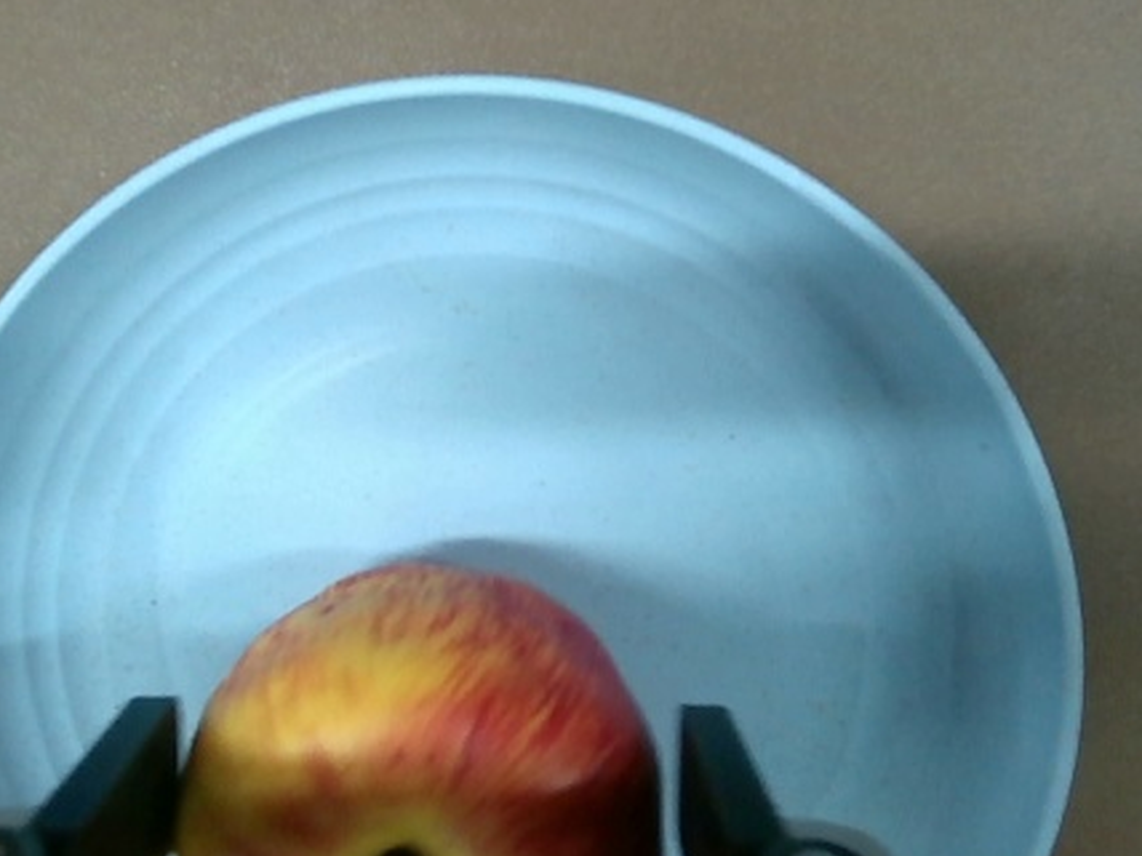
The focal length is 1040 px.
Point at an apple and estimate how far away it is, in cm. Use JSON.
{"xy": [425, 793], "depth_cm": 13.2}
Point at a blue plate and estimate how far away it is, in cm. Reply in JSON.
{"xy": [807, 380], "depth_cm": 17.9}
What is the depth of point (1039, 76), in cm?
17.9
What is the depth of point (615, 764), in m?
0.14
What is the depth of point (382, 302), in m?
0.19
